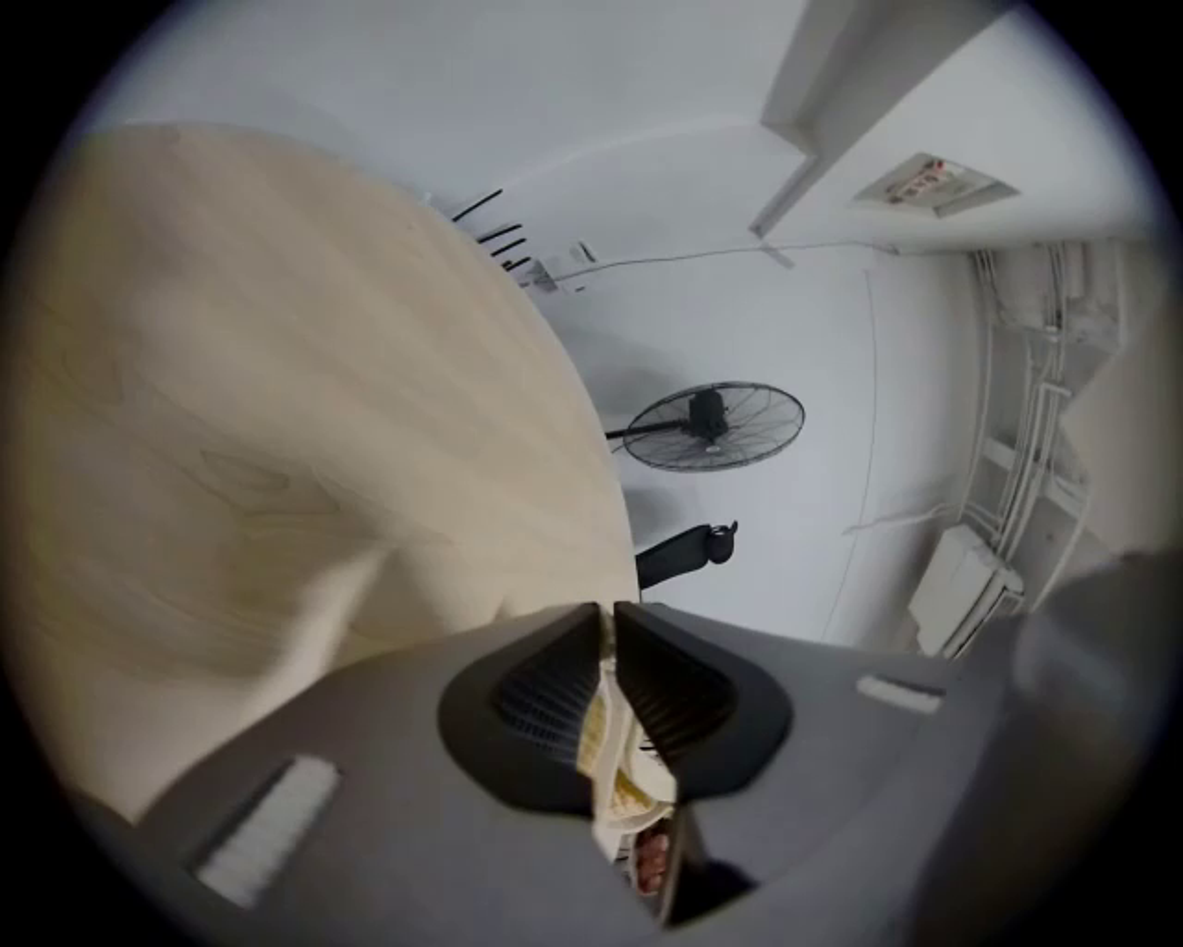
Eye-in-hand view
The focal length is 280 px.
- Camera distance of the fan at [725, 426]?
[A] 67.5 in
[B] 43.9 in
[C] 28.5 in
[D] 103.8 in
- [B]
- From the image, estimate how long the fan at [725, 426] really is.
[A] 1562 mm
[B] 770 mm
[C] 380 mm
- [B]
